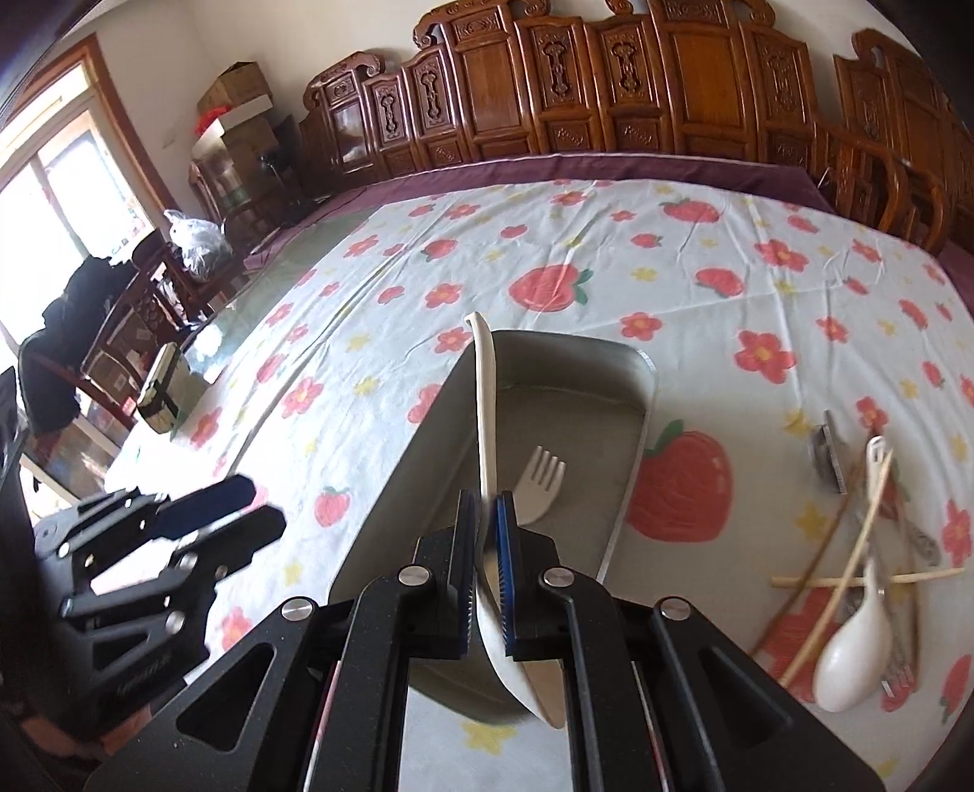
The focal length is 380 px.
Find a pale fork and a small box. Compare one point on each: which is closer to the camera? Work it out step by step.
Pale fork: pixel (540, 485), depth ≈ 22.2 cm
Small box: pixel (165, 390), depth ≈ 43.1 cm
Comparison: 22.2 < 43.1
Answer: pale fork
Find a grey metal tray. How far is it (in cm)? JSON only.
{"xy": [396, 488], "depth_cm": 19.9}
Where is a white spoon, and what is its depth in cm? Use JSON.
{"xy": [487, 403], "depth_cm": 13.6}
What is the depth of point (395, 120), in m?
1.130
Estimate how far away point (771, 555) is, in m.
0.155
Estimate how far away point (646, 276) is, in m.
0.321
